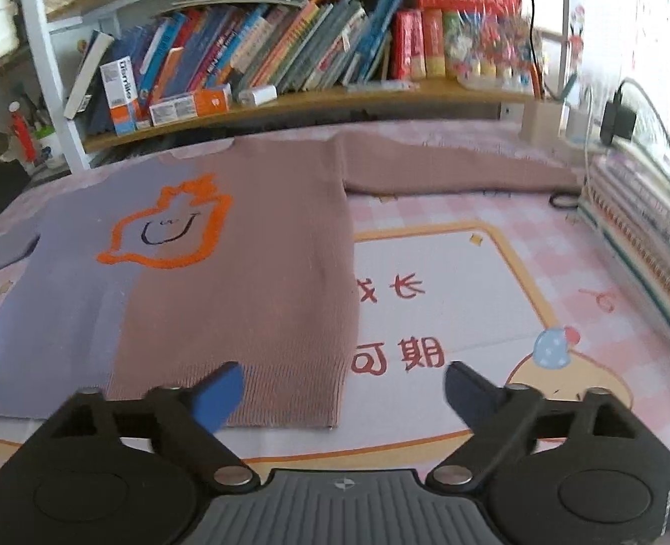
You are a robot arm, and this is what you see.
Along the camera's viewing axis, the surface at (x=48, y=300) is 28.6 cm out.
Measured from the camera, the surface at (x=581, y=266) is 28.1 cm away.
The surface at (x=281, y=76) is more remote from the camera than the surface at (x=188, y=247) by 26.6 cm.
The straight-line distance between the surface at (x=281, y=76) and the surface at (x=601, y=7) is 59.2 cm.
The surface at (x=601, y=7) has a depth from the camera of 37.5 cm.
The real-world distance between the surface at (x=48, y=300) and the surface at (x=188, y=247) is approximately 16.1 cm.
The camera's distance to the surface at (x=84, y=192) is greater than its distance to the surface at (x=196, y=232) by 11.5 cm.
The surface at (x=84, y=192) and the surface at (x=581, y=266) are 64.4 cm apart.
